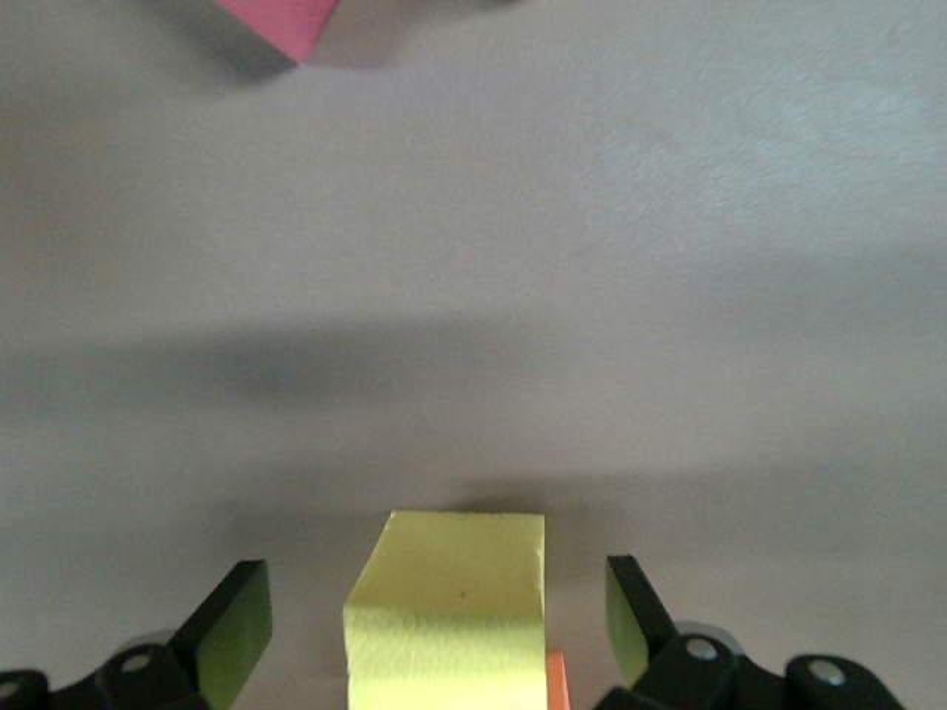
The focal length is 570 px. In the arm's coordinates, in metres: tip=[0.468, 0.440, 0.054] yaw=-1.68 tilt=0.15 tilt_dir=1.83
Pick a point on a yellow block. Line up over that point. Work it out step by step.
Yellow block: pixel (443, 621)
Where the gripper would land: (468, 487)
Gap right in the image ≈ 0.002 m
Gap up in the image ≈ -0.012 m
Image right, in the arm's axes = (cos(yaw), sin(yaw)) = (cos(-1.68), sin(-1.68)) = (-0.109, -0.994)
Image up, in the arm's axes = (-sin(yaw), cos(yaw)) = (0.994, -0.109)
Move = gap right × image right + gap up × image up = 0.002 × (-0.109, -0.994) + (-0.012) × (0.994, -0.109) = (-0.012, -0.001) m
New position = tip + move = (0.468, 0.440) + (-0.012, -0.001) = (0.456, 0.439) m
Length of the move = √((-0.012)² + (-0.001)²) = 0.012 m
Lined up before moving (within 0.02 m)? 0.012 < 0.02, so yes
